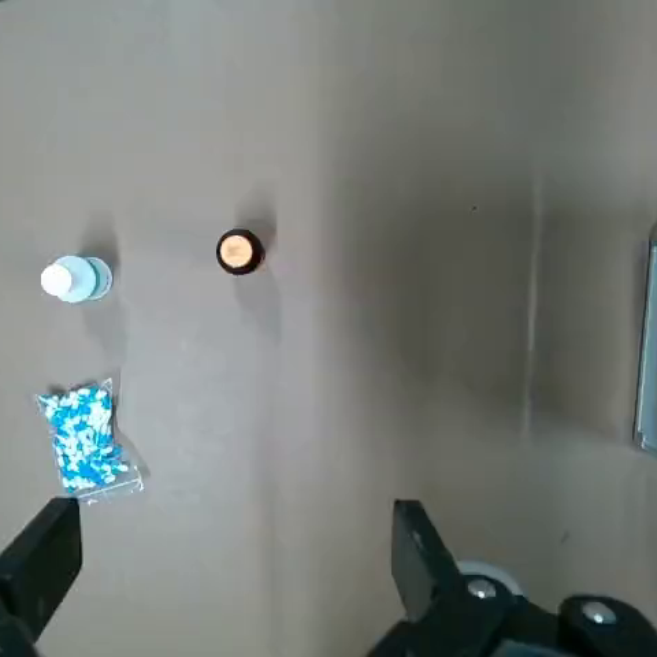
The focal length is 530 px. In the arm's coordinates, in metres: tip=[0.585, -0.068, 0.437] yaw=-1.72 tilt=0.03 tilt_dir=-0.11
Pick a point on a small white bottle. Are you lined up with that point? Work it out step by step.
Small white bottle: at (75, 279)
Spot straight below the gripper: (267, 342)
Offset right in the image ≈ -0.181 m
Offset up in the image ≈ 0.069 m
Image right, in the arm's axes = (cos(yaw), sin(yaw)) = (cos(-1.72), sin(-1.72)) = (-0.149, -0.989)
Image up, in the arm's axes = (-sin(yaw), cos(yaw)) = (0.989, -0.149)
Move = offset right × image right + offset up × image up = -0.181 × (-0.149, -0.989) + 0.069 × (0.989, -0.149) = (0.095, 0.169) m
Target = tip + move = (0.585, -0.068) + (0.095, 0.169) = (0.680, 0.101) m
Distance to move = √(0.095² + 0.169²) = 0.194 m
Lined up (within 0.02 m)? 0.194 ≥ 0.02, so no
